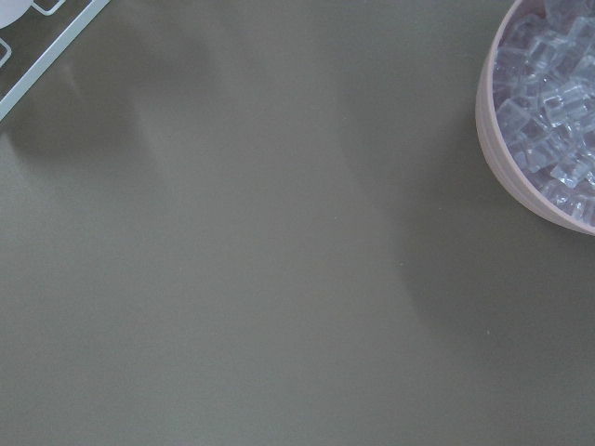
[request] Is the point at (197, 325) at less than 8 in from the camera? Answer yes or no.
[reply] No.
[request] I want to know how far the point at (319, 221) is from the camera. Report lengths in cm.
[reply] Approx. 37.2 cm.
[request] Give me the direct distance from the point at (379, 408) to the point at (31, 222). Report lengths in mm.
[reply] Approx. 338 mm.
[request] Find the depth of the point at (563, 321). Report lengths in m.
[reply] Approx. 0.361 m.
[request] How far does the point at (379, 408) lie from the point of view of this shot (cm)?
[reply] Approx. 35.9 cm.
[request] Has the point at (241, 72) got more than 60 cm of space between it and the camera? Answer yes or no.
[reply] No.
